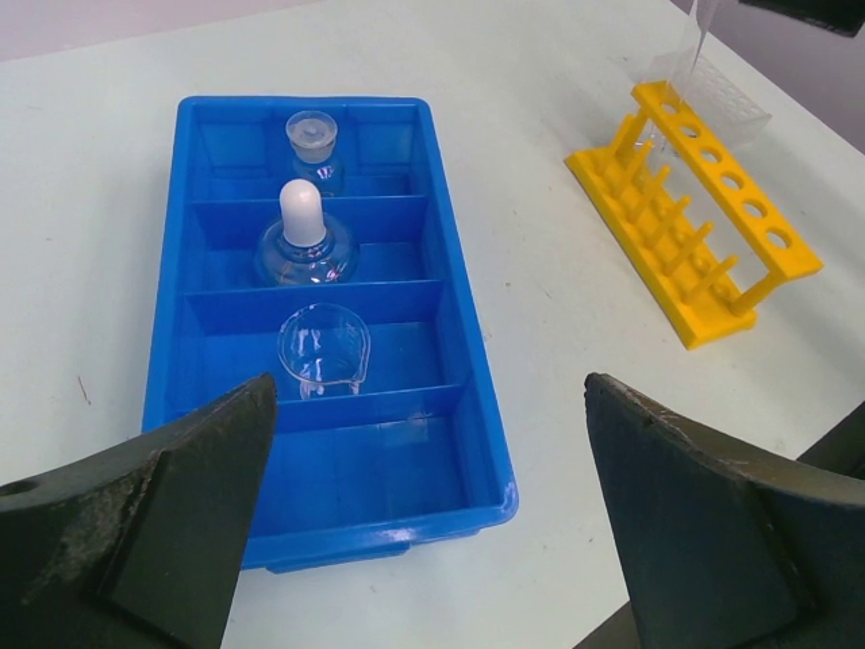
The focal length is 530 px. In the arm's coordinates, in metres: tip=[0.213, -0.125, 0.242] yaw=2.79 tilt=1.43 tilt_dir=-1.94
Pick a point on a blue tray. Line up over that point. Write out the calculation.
Blue tray: pixel (398, 465)
Spot straight below the gripper: (390, 538)
Offset right in the picture ≈ 0.003 m
Offset up in the picture ≈ 0.047 m
Picture right, in the arm's axes = (cos(yaw), sin(yaw)) = (cos(2.79), sin(2.79)) = (-0.939, 0.344)
Picture up, in the arm's axes = (-sin(yaw), cos(yaw)) = (-0.344, -0.939)
Move = offset right × picture right + offset up × picture up = 0.003 × (-0.939, 0.344) + 0.047 × (-0.344, -0.939) = (-0.019, -0.043) m
Target = tip + move = (0.213, -0.125) + (-0.019, -0.043) = (0.194, -0.168) m
Length of the move = √((-0.019)² + (-0.043)²) = 0.047 m
Lined up before the move (within 0.02 m)? 0.047 ≥ 0.02, so no
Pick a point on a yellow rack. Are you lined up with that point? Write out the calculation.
Yellow rack: pixel (692, 287)
Spot straight below the gripper: (390, 538)
Offset right in the picture ≈ 0.261 m
Offset up in the picture ≈ 0.214 m
Picture right, in the arm's axes = (cos(yaw), sin(yaw)) = (cos(2.79), sin(2.79)) = (-0.939, 0.344)
Picture up, in the arm's axes = (-sin(yaw), cos(yaw)) = (-0.344, -0.939)
Move = offset right × picture right + offset up × picture up = 0.261 × (-0.939, 0.344) + 0.214 × (-0.344, -0.939) = (-0.319, -0.111) m
Target = tip + move = (0.213, -0.125) + (-0.319, -0.111) = (-0.106, -0.236) m
Length of the move = √((-0.319)² + (-0.111)²) = 0.338 m
Lined up (within 0.02 m)? 0.338 ≥ 0.02, so no
